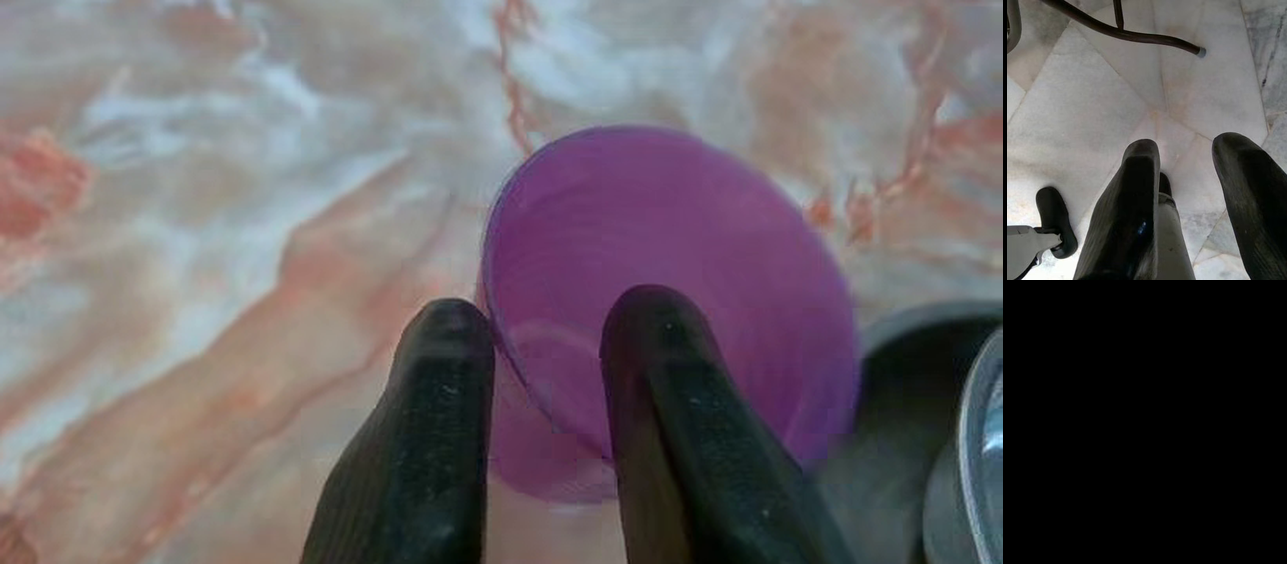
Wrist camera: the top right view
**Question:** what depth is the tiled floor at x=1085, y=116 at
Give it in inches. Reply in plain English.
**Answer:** It's 25.8 inches away.

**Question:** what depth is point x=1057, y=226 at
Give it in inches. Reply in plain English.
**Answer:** It's 23.5 inches away.

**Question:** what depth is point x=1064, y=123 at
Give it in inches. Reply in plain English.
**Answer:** It's 26.0 inches away.

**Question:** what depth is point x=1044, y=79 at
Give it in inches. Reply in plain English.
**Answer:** It's 26.4 inches away.

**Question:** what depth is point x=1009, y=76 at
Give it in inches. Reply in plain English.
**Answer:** It's 26.8 inches away.

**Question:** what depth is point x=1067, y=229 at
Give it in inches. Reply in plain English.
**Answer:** It's 24.3 inches away.

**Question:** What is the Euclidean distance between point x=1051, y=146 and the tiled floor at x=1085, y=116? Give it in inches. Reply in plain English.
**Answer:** Roughly 5.1 inches.

